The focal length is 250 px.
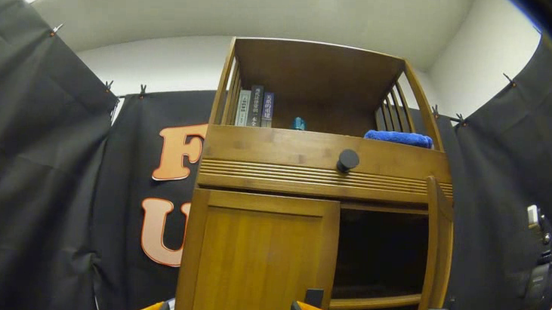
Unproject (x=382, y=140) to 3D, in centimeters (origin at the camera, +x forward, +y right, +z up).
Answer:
(49.8, 23.5, 4.2)

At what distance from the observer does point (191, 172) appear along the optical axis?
1006mm

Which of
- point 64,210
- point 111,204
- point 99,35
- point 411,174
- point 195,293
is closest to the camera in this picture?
point 195,293

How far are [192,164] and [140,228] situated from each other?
41.3cm

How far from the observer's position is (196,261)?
0.38 m

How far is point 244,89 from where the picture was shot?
3.165ft

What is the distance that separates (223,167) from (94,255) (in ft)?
2.99

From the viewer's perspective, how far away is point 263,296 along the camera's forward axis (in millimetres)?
358

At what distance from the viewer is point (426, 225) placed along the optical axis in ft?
1.73

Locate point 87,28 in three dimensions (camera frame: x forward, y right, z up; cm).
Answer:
(177.7, -198.5, 180.7)

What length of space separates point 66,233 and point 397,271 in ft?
4.09

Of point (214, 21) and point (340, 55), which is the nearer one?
point (340, 55)

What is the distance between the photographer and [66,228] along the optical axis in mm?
678

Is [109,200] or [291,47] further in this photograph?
[109,200]

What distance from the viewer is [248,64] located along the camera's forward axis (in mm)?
849

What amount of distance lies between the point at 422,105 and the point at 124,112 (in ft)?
4.63

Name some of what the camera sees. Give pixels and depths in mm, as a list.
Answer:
- shoe cabinet (272, 274): 378 mm
- shelf rail (374, 302): 356 mm
- round knob (347, 159): 433 mm
- folded blue cloth (398, 137): 530 mm

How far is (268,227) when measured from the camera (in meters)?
0.41
